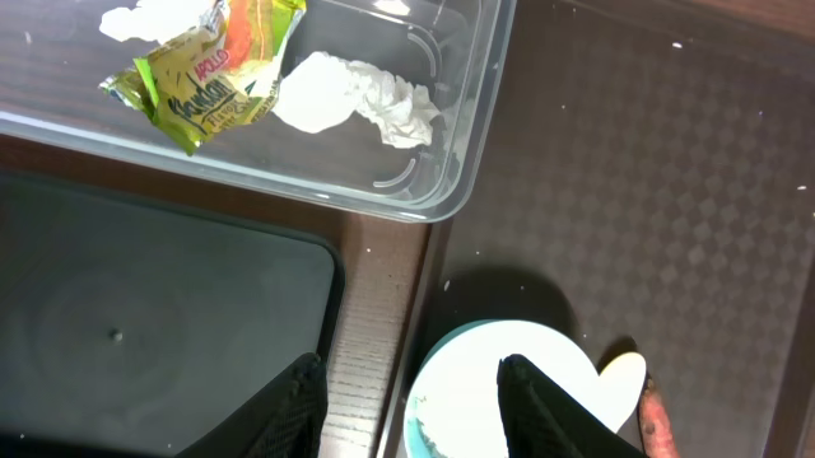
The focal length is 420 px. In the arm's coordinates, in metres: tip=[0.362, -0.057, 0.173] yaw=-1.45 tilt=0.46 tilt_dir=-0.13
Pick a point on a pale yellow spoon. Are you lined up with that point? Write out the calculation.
Pale yellow spoon: at (624, 378)
Where the gripper would land: (375, 275)
Offset right in the image: about 0.177 m
Offset up in the image: about -0.073 m
Image right, in the arm's axes = (cos(yaw), sin(yaw)) = (cos(-1.45), sin(-1.45)) = (0.121, -0.993)
Image up, in the arm's axes = (-sin(yaw), cos(yaw)) = (0.993, 0.121)
Move = offset right * image right + offset up * image up = 0.177 * (0.121, -0.993) + (-0.073) * (0.993, 0.121) = (-0.051, -0.185) m
New position = tip + move = (0.362, -0.057) + (-0.051, -0.185) = (0.311, -0.242) m
Length of the move = sqrt((-0.051)^2 + (-0.185)^2) = 0.192 m
Lined up (within 0.02 m)? 0.192 >= 0.02, so no
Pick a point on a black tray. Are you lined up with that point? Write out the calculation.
Black tray: at (140, 293)
Where the gripper would land: (375, 275)
Offset right in the image: about -0.148 m
Offset up in the image: about -0.011 m
Image right, in the arm's axes = (cos(yaw), sin(yaw)) = (cos(-1.45), sin(-1.45)) = (0.121, -0.993)
Image up, in the arm's axes = (-sin(yaw), cos(yaw)) = (0.993, 0.121)
Move = offset right * image right + offset up * image up = -0.148 * (0.121, -0.993) + (-0.011) * (0.993, 0.121) = (-0.029, 0.146) m
New position = tip + move = (0.362, -0.057) + (-0.029, 0.146) = (0.333, 0.089) m
Length of the move = sqrt((-0.029)^2 + 0.146^2) = 0.149 m
Lined up (within 0.02 m)? 0.149 >= 0.02, so no
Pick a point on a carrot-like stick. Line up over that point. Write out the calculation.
Carrot-like stick: at (656, 426)
Where the gripper would land: (375, 275)
Offset right in the image: about 0.196 m
Offset up in the image: about -0.104 m
Image right, in the arm's axes = (cos(yaw), sin(yaw)) = (cos(-1.45), sin(-1.45)) = (0.121, -0.993)
Image up, in the arm's axes = (-sin(yaw), cos(yaw)) = (0.993, 0.121)
Move = offset right * image right + offset up * image up = 0.196 * (0.121, -0.993) + (-0.104) * (0.993, 0.121) = (-0.080, -0.207) m
New position = tip + move = (0.362, -0.057) + (-0.080, -0.207) = (0.282, -0.264) m
Length of the move = sqrt((-0.080)^2 + (-0.207)^2) = 0.222 m
Lined up before the move (within 0.02 m)? 0.222 >= 0.02, so no
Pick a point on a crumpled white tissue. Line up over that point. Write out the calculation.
Crumpled white tissue: at (363, 102)
Where the gripper would land: (375, 275)
Offset right in the image: about -0.008 m
Offset up in the image: about 0.106 m
Image right, in the arm's axes = (cos(yaw), sin(yaw)) = (cos(-1.45), sin(-1.45)) = (0.121, -0.993)
Image up, in the arm's axes = (-sin(yaw), cos(yaw)) = (0.993, 0.121)
Move = offset right * image right + offset up * image up = -0.008 * (0.121, -0.993) + 0.106 * (0.993, 0.121) = (0.104, 0.021) m
New position = tip + move = (0.362, -0.057) + (0.104, 0.021) = (0.466, -0.036) m
Length of the move = sqrt(0.104^2 + 0.021^2) = 0.106 m
Lined up before the move (within 0.02 m)? 0.106 >= 0.02, so no
